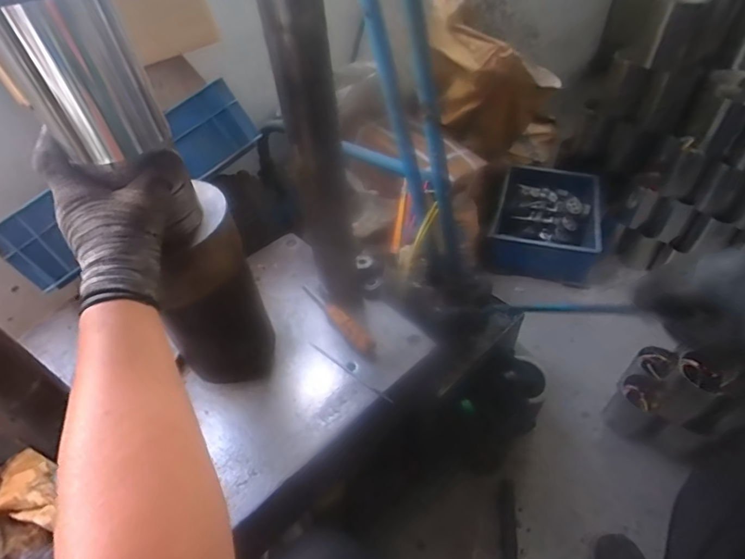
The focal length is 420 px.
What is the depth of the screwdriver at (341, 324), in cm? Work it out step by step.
Edge pixels: (306, 285), (368, 357)
Actual size across the line of sight ~ 15.0 cm
Apparent size = sqrt((368 - 306)**2 + (357 - 285)**2) = 95 px
Distance = focal length * actual size / apparent size = 420 * 15.0 / 95 = 66.3 cm
